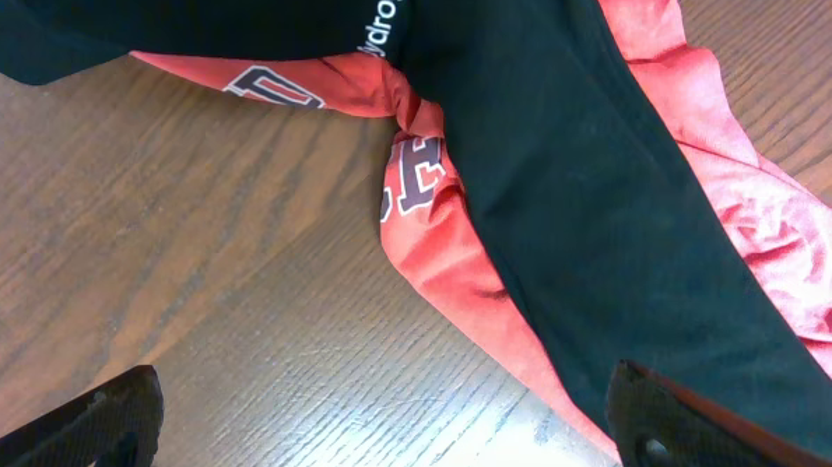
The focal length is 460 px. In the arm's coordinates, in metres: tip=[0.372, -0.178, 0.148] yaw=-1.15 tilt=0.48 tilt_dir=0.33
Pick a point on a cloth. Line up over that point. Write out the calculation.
Cloth: pixel (773, 217)
Going straight down, the gripper lands at: (368, 312)
Offset right in the image ≈ 0.224 m
Offset up in the image ≈ 0.053 m
Image right, in the arm's axes = (cos(yaw), sin(yaw)) = (cos(-1.15), sin(-1.15)) = (0.408, -0.913)
Image up, in the arm's axes = (-sin(yaw), cos(yaw)) = (0.913, 0.408)
Move = offset right × image right + offset up × image up = 0.224 × (0.408, -0.913) + 0.053 × (0.913, 0.408) = (0.140, -0.183) m
Target = tip + move = (0.372, -0.178) + (0.140, -0.183) = (0.512, -0.361) m
Distance to move = √(0.140² + (-0.183)²) = 0.230 m
Already lined up (within 0.02 m)? 0.230 ≥ 0.02, so no
